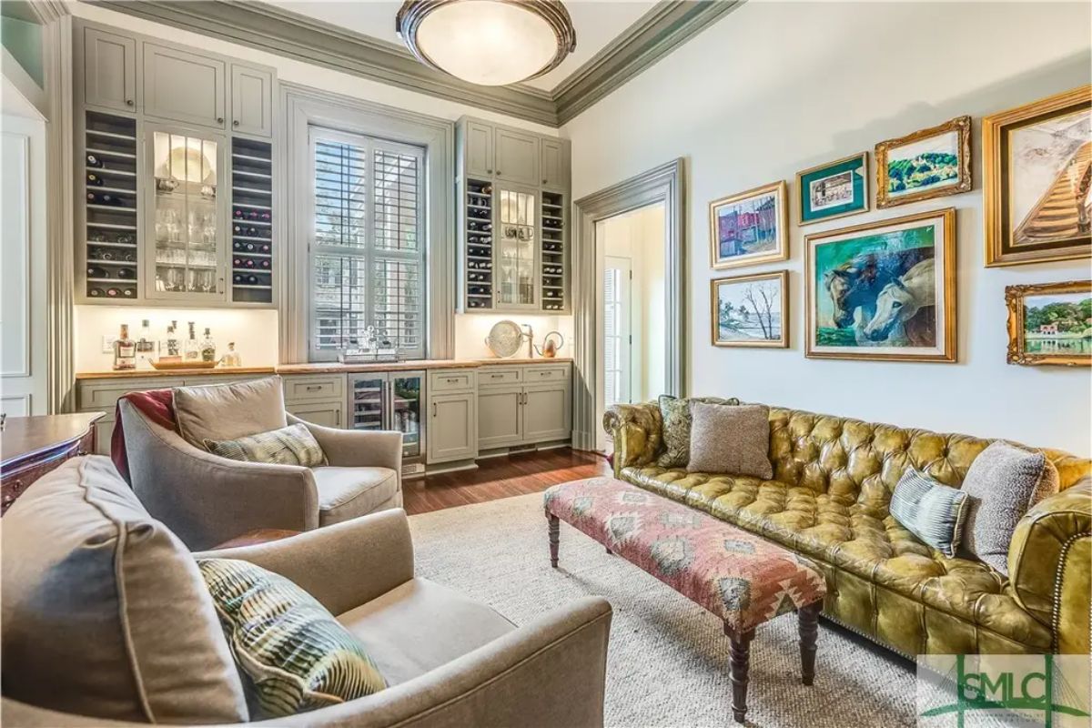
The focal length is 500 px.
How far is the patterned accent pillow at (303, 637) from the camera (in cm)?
83.5
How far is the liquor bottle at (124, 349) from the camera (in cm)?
365.0
